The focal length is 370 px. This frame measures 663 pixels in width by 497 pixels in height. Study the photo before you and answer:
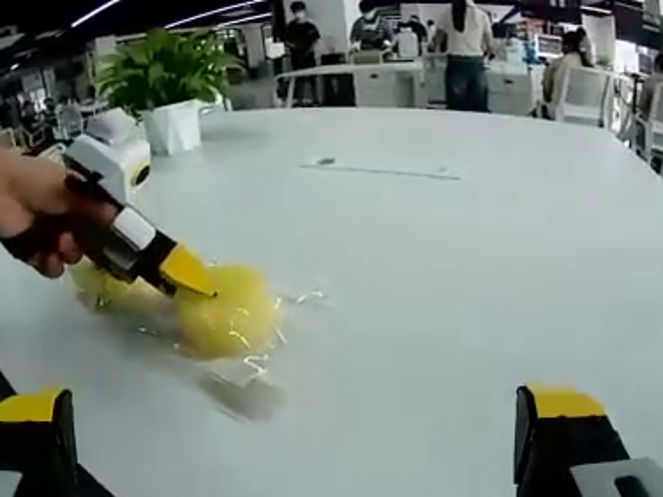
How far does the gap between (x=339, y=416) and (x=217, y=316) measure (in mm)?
115

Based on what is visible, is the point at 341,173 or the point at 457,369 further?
the point at 341,173

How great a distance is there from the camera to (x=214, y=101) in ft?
2.721

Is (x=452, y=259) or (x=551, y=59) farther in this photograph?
(x=551, y=59)

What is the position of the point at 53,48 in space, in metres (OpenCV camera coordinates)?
(-4.342, -3.178, 4.039)

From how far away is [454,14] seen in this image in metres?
2.239

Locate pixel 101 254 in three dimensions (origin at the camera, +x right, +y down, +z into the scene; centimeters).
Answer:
(-18.9, 0.7, 26.6)

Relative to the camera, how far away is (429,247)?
39.2cm

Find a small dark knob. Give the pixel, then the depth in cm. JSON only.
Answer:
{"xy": [327, 163], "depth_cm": 67.9}

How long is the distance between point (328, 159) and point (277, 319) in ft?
1.487

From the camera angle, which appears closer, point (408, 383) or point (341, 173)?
point (408, 383)

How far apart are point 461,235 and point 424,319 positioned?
15.5 cm

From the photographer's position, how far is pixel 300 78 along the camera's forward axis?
361.2 cm

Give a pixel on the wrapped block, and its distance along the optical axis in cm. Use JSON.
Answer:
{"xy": [231, 314], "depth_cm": 26.6}

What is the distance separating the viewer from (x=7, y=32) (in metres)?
3.283

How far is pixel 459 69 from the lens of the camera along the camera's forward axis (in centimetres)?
239.5

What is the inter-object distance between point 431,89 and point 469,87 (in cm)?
65.2

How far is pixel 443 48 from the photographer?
2.477 m

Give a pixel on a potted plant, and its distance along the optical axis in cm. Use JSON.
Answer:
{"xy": [161, 80], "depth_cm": 72.8}

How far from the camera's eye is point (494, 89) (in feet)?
8.574
